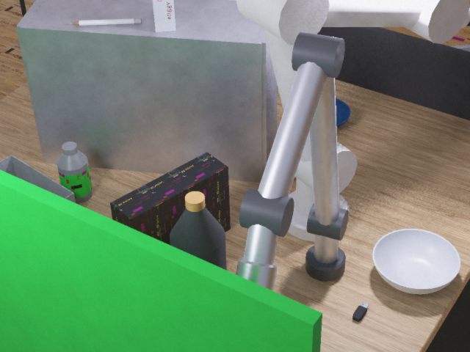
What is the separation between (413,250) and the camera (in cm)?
164.0

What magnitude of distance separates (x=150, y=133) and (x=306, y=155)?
38.3 cm

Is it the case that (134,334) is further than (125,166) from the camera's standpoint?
No

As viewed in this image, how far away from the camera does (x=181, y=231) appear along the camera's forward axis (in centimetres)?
133.3

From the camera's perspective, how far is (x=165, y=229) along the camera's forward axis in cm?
158.6

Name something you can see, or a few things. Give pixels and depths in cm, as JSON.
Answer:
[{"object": "bottle", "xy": [75, 172], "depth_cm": 174.3}, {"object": "bowl", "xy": [416, 260], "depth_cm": 163.2}]

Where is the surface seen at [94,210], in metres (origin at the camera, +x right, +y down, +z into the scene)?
(-0.289, 0.070, 1.776)

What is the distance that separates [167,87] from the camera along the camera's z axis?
5.651 feet

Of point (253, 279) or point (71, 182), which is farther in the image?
point (71, 182)

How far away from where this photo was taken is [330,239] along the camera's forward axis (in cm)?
155.2

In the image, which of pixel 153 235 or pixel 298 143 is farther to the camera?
pixel 153 235

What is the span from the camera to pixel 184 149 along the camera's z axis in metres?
1.812

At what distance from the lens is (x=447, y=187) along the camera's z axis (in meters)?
1.806

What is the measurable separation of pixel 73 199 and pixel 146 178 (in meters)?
0.189

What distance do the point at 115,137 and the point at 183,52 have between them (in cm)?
27.1

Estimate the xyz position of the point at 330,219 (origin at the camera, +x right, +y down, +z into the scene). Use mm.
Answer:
(166, 76, 1511)

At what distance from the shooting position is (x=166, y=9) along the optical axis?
64.56 inches

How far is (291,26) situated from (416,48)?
713mm
